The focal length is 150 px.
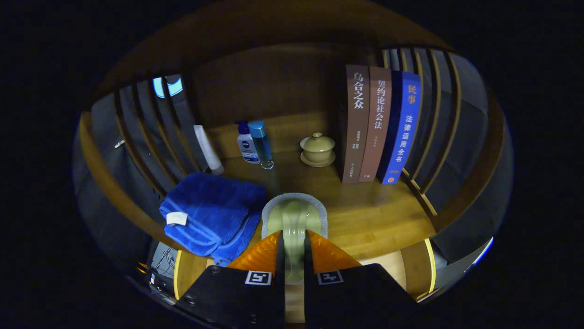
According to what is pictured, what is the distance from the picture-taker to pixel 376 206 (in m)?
0.245

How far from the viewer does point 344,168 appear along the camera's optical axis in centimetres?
29.0

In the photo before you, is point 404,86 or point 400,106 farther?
point 400,106

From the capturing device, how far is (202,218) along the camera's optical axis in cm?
19.9

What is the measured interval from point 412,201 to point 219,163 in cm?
48.7

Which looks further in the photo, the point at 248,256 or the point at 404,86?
the point at 404,86

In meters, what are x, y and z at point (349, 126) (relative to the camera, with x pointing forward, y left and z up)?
(0.231, -0.095, 0.072)

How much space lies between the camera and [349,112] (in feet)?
0.705

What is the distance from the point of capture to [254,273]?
57 mm

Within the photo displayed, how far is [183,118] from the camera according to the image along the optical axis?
0.302 meters

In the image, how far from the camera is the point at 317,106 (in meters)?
0.358

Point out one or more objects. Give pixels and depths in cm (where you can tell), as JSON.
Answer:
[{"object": "pale green cup", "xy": [294, 220]}, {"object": "blue towel", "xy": [212, 213], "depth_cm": 21.0}, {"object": "countertop", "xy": [366, 215], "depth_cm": 23.3}, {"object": "white tube", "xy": [209, 149], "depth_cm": 34.9}]

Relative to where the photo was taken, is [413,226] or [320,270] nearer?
[320,270]

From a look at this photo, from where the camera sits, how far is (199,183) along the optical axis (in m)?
0.261

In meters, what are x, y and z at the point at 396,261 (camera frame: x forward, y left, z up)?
(0.215, -0.245, -0.256)

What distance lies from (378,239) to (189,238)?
1.042ft

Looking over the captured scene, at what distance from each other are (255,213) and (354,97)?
0.276 m

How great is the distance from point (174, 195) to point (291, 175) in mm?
267
